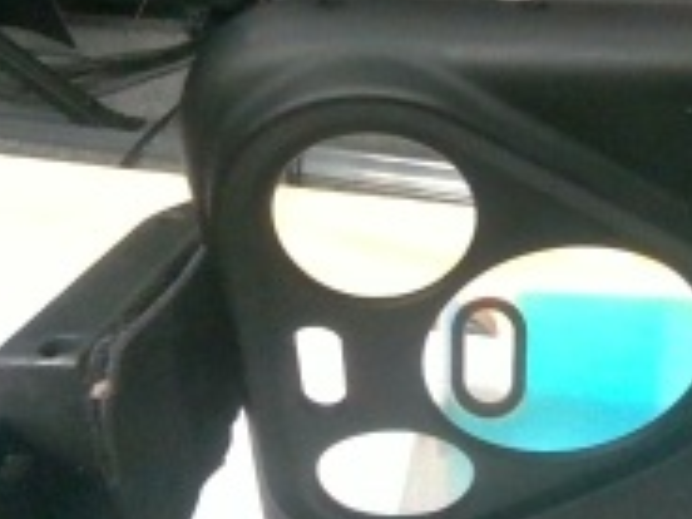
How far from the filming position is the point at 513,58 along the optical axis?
0.07 meters

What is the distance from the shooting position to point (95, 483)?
0.247ft

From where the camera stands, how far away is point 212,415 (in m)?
0.09

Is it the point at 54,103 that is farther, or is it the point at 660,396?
the point at 54,103

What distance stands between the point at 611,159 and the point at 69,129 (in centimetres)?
163.1

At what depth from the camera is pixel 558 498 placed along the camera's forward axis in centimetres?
9.0

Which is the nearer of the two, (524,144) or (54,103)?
(524,144)

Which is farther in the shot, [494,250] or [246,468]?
[246,468]

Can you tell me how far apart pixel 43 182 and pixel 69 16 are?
1422 mm

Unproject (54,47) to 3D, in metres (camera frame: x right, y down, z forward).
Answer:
(-0.551, -0.413, 1.667)

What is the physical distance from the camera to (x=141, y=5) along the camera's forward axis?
162.3cm

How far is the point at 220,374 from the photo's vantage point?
0.09 m

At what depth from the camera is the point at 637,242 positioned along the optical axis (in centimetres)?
7.2

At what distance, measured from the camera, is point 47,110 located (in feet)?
5.36

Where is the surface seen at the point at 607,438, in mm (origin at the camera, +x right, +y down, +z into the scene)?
(28, 19, 86)

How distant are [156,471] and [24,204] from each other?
1.444 ft

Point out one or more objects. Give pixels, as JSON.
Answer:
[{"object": "case", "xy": [603, 347]}]

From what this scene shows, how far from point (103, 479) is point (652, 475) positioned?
5.5 cm
